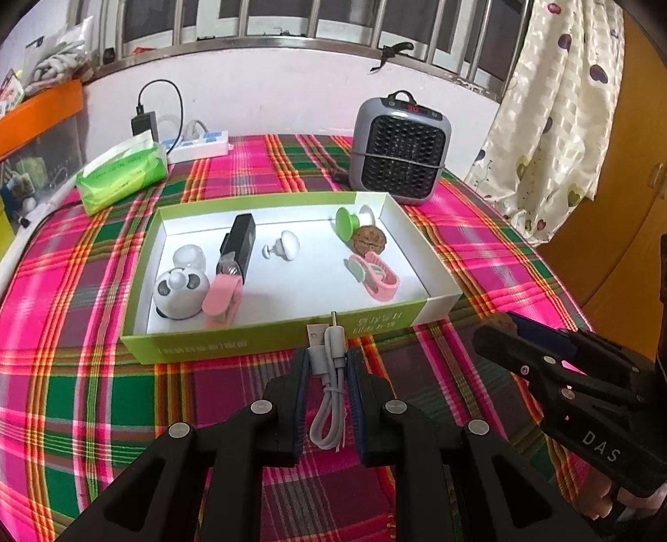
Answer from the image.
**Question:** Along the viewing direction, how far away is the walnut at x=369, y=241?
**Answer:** 23.8 centimetres, roughly.

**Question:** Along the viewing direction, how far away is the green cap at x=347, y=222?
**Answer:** 24.9 centimetres, roughly.

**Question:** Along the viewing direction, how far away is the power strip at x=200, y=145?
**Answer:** 37.1 centimetres, roughly.

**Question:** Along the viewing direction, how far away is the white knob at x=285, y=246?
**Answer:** 22.2 centimetres, roughly.

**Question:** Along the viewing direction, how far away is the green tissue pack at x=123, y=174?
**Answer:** 26.8 centimetres, roughly.

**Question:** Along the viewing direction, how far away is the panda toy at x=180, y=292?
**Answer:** 17.2 centimetres, roughly.

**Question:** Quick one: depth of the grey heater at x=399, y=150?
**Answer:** Close to 28.9 centimetres.

